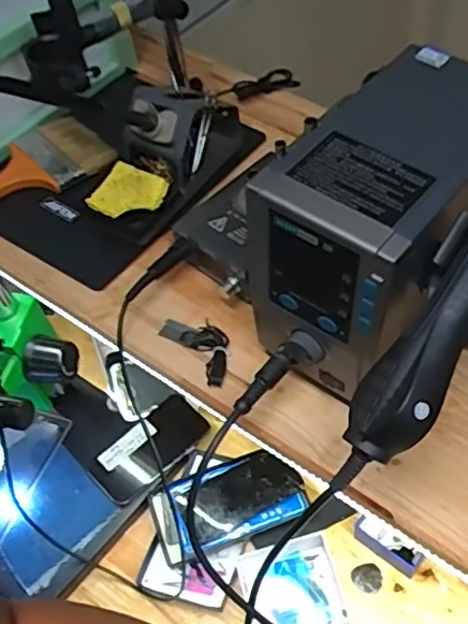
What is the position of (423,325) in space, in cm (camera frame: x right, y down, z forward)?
(11.0, 0.8, 36.3)

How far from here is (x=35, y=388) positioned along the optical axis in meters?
0.712

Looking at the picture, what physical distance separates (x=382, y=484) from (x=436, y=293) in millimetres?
148

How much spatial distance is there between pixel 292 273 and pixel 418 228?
85 millimetres

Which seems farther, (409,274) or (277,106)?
(277,106)

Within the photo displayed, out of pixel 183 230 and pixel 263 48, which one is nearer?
pixel 183 230

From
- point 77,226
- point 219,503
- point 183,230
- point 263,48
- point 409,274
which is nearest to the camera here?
point 409,274

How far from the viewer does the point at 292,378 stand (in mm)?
488

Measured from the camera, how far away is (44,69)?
1.904 feet

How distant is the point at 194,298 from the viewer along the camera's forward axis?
1.835 ft

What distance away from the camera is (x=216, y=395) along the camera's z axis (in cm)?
50.1

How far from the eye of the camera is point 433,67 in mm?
450

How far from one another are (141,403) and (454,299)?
50.8 cm

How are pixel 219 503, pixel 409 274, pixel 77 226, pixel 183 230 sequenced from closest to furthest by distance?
pixel 409 274 < pixel 183 230 < pixel 77 226 < pixel 219 503

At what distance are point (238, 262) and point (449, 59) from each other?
8.31 inches

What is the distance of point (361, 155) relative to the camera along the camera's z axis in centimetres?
40.1

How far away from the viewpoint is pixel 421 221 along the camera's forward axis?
1.192 feet

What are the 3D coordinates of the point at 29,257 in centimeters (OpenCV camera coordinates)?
(-17.9, -4.4, 60.8)

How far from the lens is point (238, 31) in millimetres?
1226

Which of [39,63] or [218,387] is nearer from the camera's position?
[218,387]

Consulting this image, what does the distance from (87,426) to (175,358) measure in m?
0.318

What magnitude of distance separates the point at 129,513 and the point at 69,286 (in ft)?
0.963

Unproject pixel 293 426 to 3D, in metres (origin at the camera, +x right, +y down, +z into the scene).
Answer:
(0.045, 0.088, 0.476)
